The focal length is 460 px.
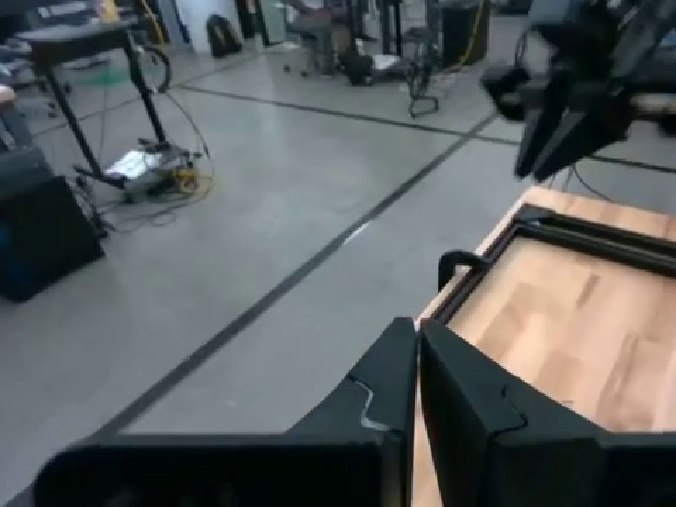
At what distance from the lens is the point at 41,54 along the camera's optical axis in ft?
7.992

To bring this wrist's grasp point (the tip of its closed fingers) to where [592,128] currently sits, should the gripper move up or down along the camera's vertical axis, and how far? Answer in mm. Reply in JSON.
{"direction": "up", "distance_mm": 116}

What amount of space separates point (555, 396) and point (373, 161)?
2585mm

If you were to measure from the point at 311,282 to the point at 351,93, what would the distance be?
2557 mm

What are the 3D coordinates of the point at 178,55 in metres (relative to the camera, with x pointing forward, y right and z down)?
(5.748, -1.946, -2.424)

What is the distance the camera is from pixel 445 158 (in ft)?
9.478

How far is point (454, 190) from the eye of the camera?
2559 millimetres

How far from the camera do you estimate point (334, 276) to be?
211.3 cm

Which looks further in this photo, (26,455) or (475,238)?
(475,238)

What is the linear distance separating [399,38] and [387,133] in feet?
4.327

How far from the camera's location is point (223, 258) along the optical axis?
2.368 metres

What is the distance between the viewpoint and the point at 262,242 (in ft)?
7.981

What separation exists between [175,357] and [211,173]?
1.636 m

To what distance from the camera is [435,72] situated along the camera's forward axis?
4.110 metres

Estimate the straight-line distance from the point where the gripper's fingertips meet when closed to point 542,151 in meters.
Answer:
0.309

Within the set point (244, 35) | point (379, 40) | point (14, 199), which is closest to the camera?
point (14, 199)

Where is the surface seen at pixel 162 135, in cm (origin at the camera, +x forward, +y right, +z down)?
(323.1, -119.6, -80.7)

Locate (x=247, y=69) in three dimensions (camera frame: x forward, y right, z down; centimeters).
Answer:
(518.1, -100.2, -204.8)

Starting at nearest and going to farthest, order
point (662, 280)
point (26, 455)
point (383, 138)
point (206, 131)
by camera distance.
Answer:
point (662, 280)
point (26, 455)
point (383, 138)
point (206, 131)

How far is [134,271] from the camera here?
94.26 inches

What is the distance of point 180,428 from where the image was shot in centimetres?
158.6

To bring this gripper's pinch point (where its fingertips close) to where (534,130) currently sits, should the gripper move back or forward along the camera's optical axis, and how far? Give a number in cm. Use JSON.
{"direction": "forward", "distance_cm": 25.0}

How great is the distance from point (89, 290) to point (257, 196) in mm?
1036

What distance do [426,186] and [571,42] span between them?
2356 mm

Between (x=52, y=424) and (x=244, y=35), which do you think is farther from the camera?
(x=244, y=35)

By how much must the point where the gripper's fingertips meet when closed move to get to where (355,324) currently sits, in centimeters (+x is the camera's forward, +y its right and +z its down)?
(174.0, 5.5, 26.8)
